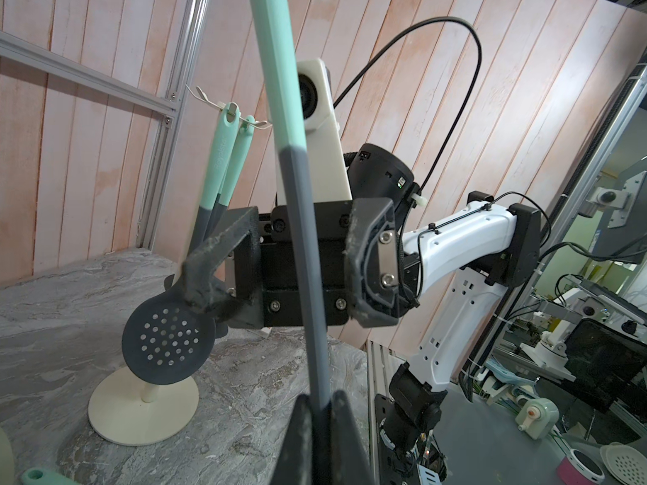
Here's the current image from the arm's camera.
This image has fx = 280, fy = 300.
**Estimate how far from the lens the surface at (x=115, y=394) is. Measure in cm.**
Approx. 39.7 centimetres

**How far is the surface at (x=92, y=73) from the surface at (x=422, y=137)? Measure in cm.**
Approx. 71.5 centimetres

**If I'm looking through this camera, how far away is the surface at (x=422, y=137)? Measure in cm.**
Approx. 72.5 centimetres

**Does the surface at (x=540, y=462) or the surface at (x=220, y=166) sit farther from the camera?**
The surface at (x=540, y=462)

